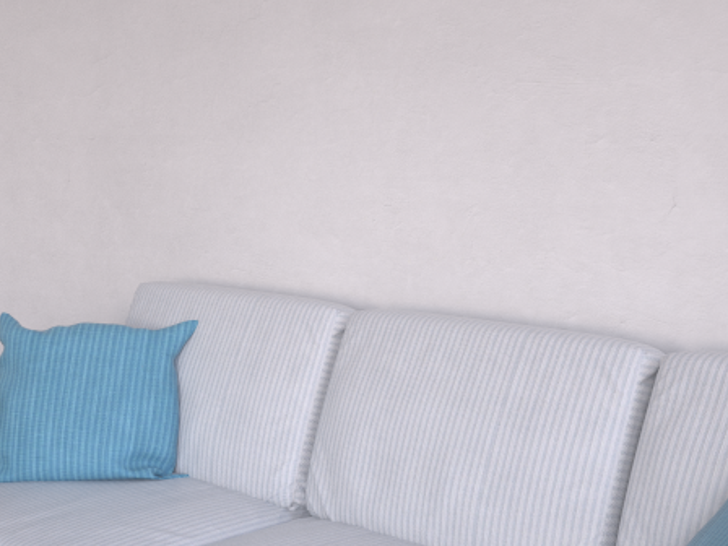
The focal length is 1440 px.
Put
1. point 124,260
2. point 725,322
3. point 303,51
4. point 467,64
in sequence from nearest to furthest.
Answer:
1. point 725,322
2. point 467,64
3. point 303,51
4. point 124,260

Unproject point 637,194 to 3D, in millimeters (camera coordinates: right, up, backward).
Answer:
(447, 128, -2431)

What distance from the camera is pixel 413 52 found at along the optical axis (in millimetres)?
2747

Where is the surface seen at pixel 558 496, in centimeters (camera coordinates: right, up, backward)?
(30, -34, -225)

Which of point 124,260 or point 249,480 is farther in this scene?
point 124,260

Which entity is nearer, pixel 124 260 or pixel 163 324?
pixel 163 324

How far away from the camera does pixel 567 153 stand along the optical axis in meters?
2.52

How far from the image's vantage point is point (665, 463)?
6.99 feet

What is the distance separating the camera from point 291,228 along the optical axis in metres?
3.05

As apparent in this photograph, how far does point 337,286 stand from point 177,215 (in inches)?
21.3

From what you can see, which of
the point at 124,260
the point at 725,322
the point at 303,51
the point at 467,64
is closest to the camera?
the point at 725,322

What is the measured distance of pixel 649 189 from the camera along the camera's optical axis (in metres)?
2.41

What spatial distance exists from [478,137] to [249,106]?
0.64 metres

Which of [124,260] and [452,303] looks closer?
[452,303]

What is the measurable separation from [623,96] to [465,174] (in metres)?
0.37

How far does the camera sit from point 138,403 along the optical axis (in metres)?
2.85

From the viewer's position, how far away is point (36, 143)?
12.2 feet

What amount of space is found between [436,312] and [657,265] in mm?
505

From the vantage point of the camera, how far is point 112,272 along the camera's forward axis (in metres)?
3.54

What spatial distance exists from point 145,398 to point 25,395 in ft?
0.80

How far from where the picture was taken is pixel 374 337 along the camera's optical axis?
2.61 metres

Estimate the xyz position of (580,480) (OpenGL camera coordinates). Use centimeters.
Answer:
(33, -32, -223)

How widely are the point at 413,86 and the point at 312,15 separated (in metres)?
0.31
